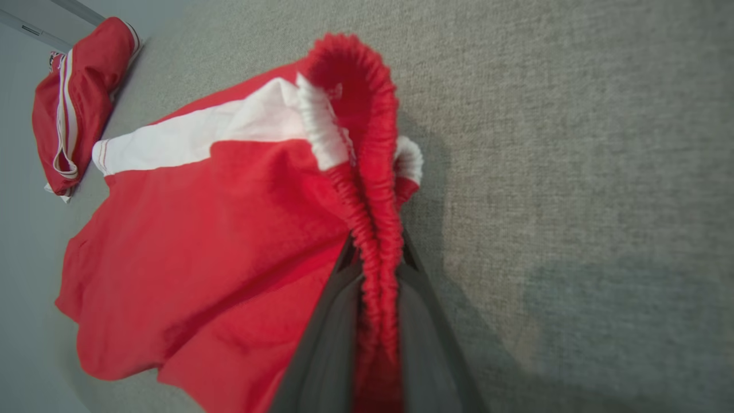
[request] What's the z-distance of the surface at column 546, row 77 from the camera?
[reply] Approx. 89 millimeters.
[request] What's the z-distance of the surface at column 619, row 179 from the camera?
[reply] Approx. 75 millimeters.
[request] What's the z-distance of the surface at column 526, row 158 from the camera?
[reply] Approx. 87 millimeters.
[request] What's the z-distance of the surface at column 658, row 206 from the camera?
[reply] Approx. 69 millimeters.
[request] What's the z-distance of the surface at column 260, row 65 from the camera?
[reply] Approx. 173 millimeters.
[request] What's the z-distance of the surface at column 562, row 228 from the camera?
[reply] Approx. 79 millimeters.
